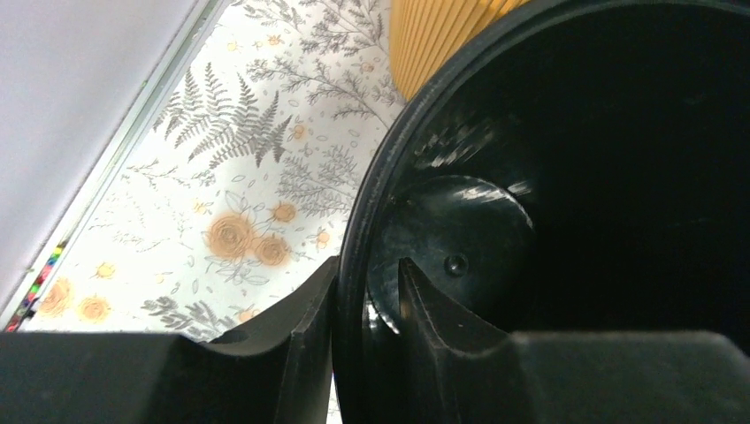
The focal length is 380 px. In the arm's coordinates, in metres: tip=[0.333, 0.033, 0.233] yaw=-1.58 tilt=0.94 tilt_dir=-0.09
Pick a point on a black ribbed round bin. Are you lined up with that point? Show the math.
Black ribbed round bin: at (555, 190)
Spot straight below the gripper: (349, 250)
Gap right in the picture ≈ 0.104 m
Gap up in the picture ≈ 0.036 m
Picture right, in the arm's axes = (cos(yaw), sin(yaw)) = (cos(-1.58), sin(-1.58)) = (-0.009, -1.000)
Picture up, in the arm's axes = (-sin(yaw), cos(yaw)) = (1.000, -0.009)
Move = gap right * picture right + gap up * picture up = 0.104 * (-0.009, -1.000) + 0.036 * (1.000, -0.009) = (0.035, -0.104) m
New position = tip + move = (0.333, 0.033) + (0.035, -0.104) = (0.368, -0.071) m
Length of the move = sqrt(0.035^2 + (-0.104)^2) = 0.110 m
Lined up (within 0.02 m)? 0.110 >= 0.02, so no
